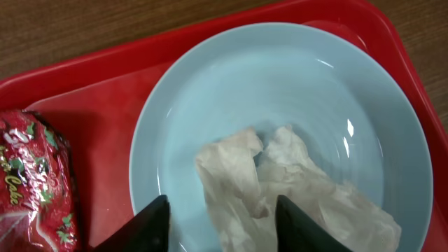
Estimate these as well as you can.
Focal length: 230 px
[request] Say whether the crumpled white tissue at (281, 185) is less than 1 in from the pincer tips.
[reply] No
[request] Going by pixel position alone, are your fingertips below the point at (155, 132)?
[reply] Yes
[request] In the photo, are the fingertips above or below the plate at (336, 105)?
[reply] Below
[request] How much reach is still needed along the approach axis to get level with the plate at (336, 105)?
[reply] 3.3 in
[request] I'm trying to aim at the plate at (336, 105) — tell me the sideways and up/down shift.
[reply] Right by 3.2 in, then up by 0.6 in
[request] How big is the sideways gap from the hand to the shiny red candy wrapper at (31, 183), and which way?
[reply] Left by 4.3 in
